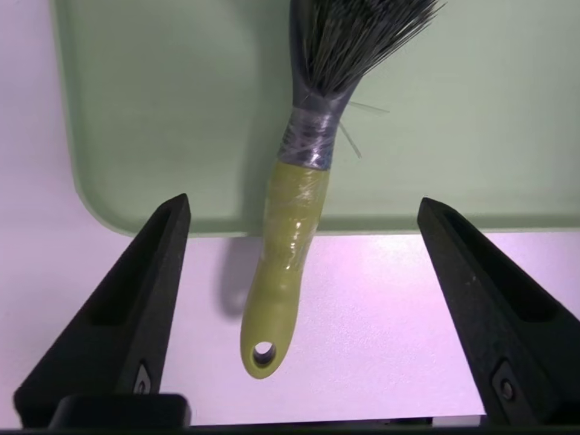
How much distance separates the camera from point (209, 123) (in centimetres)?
20.6

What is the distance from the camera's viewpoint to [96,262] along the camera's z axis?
0.724ft

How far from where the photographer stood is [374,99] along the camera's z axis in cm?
21.2

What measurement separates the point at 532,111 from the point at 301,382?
21.5 cm

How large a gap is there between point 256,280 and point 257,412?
120mm

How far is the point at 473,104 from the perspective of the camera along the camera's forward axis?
219 mm

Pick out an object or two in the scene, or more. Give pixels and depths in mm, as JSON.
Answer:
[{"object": "scrub brush", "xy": [290, 241], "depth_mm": 188}, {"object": "pale green plastic tray", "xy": [159, 90], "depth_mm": 198}]

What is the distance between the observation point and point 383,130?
0.712 ft

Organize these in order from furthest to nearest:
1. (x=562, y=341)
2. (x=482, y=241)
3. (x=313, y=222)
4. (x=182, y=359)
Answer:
(x=182, y=359)
(x=313, y=222)
(x=482, y=241)
(x=562, y=341)

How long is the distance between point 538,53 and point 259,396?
0.861 feet

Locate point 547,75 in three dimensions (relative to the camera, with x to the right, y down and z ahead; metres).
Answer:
(0.142, -0.078, 0.219)

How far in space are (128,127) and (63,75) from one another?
0.038 metres

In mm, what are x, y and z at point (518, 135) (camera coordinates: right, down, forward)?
(130, -47, 226)

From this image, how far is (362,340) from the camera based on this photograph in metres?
0.254

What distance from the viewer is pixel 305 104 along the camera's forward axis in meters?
0.176

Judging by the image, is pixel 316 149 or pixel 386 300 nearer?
pixel 316 149

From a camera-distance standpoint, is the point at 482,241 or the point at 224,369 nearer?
the point at 482,241

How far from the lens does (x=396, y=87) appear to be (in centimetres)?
21.2
